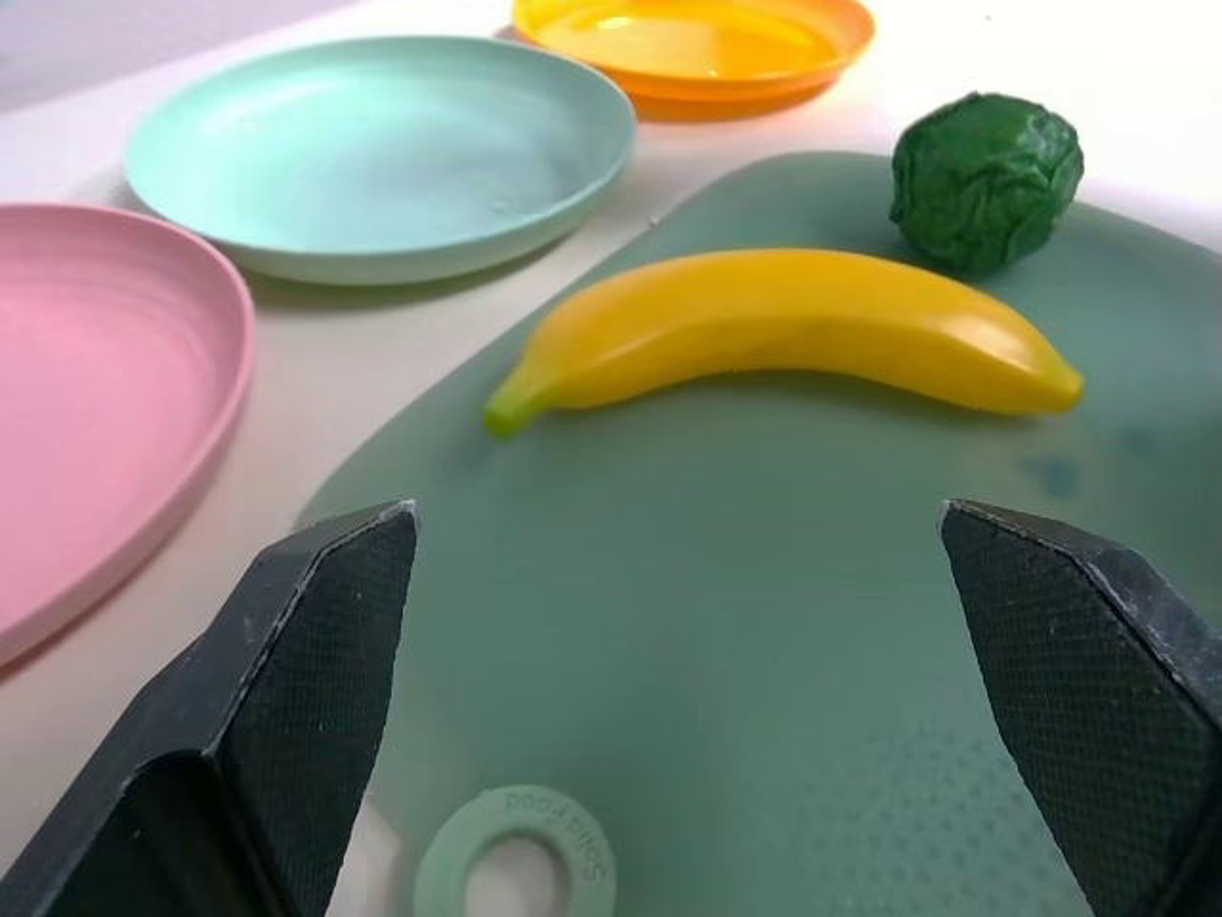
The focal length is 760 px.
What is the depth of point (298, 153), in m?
0.32
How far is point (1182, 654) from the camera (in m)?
0.06
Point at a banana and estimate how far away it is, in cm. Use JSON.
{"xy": [680, 319], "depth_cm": 20.2}
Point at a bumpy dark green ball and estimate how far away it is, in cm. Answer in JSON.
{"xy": [986, 170], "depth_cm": 23.0}
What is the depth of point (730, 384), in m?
0.22
